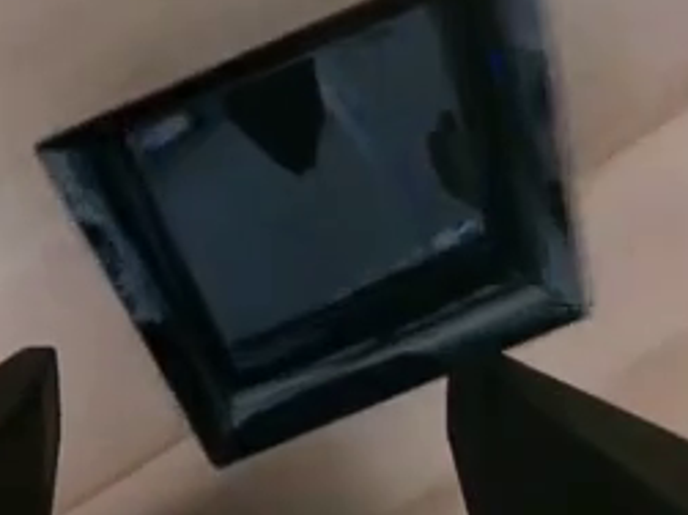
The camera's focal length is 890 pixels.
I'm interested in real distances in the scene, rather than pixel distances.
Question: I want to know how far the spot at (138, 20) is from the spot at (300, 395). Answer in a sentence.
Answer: The distance separating the spot at (138, 20) and the spot at (300, 395) is roughly 6.4cm.

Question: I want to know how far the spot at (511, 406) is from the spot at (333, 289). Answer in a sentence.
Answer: The distance separating the spot at (511, 406) and the spot at (333, 289) is roughly 4.6cm.

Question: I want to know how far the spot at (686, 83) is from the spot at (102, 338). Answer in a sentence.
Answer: The distance separating the spot at (686, 83) and the spot at (102, 338) is roughly 10.0cm.

